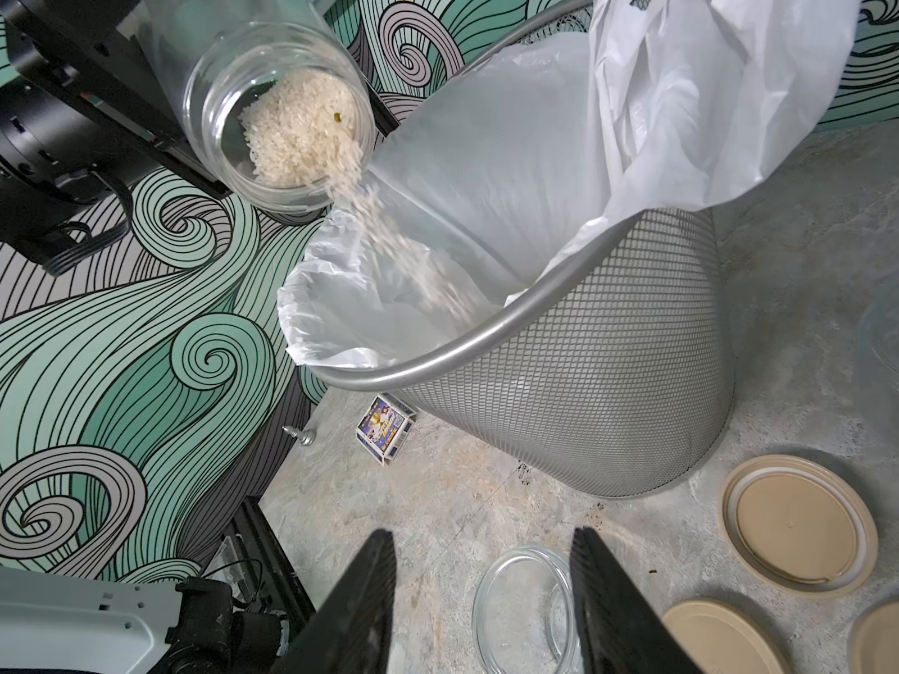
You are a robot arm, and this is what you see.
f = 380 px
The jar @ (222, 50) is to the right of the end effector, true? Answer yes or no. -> no
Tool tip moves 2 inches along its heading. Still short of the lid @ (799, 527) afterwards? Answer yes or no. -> yes
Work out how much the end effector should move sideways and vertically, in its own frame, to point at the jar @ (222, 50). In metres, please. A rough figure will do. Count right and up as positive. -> -0.11, 0.12
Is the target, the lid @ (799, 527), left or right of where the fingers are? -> right
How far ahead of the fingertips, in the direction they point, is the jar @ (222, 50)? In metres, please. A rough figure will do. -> 0.13
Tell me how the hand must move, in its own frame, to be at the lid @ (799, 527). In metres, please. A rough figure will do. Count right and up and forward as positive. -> 0.22, -0.14, 0.12
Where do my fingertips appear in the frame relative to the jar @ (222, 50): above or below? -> below
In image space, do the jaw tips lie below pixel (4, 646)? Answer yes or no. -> no
